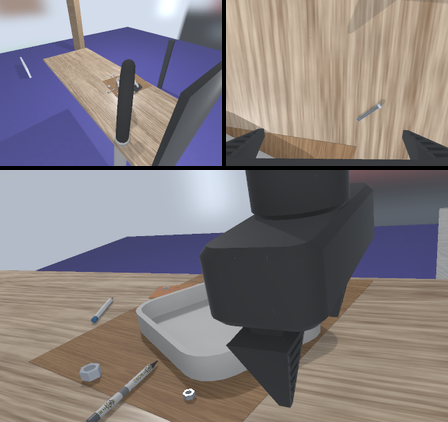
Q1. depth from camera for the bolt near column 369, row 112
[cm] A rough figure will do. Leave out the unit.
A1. 21

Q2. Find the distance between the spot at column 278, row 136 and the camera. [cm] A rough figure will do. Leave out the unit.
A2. 23

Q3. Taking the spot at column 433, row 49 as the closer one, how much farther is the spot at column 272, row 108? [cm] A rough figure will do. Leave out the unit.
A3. 3

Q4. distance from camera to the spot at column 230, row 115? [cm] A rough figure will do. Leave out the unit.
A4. 22

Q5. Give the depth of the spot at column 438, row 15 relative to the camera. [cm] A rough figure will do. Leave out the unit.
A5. 18

